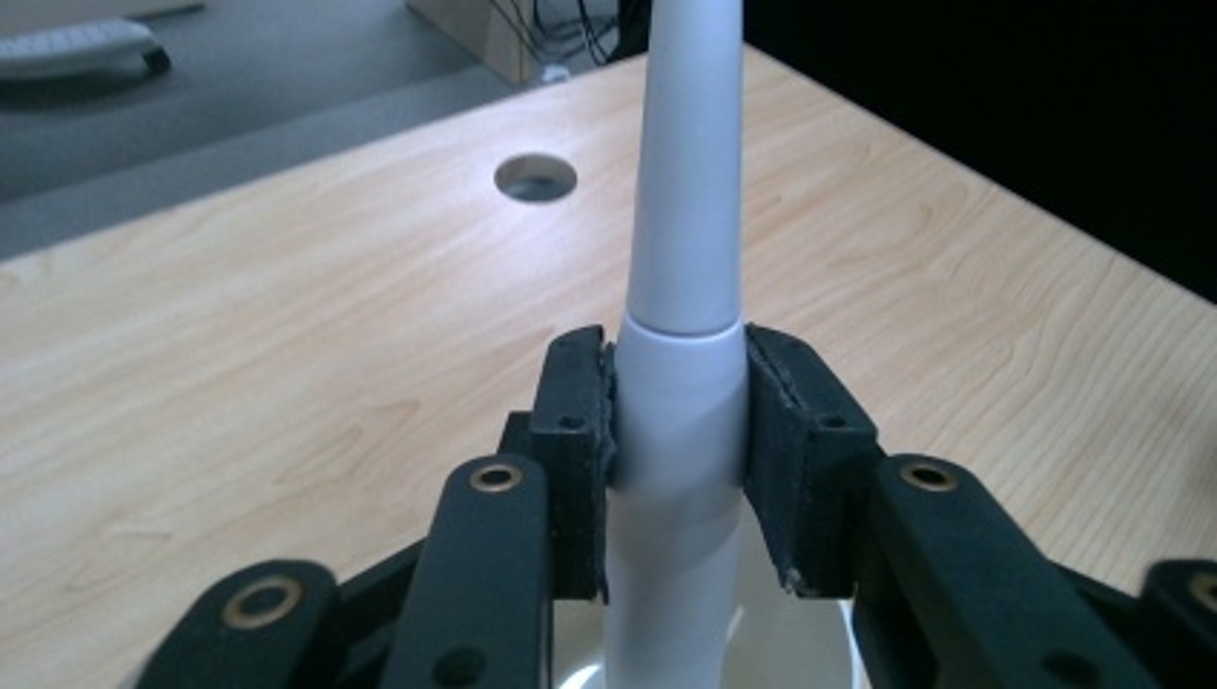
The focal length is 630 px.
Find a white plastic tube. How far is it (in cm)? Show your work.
Position in the image: (681, 357)
Edge pixels: (617, 340), (744, 347)
Apparent size = √((744 − 617)² + (347 − 340)²) = 127 px
Physical size ≈ 1.9 cm
Distance = focal length × physical size ÷ apparent size = 630 × 1.9 ÷ 127 = 9.4 cm
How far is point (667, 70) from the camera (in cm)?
8.1
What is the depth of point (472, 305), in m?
0.304
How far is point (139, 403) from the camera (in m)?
0.255
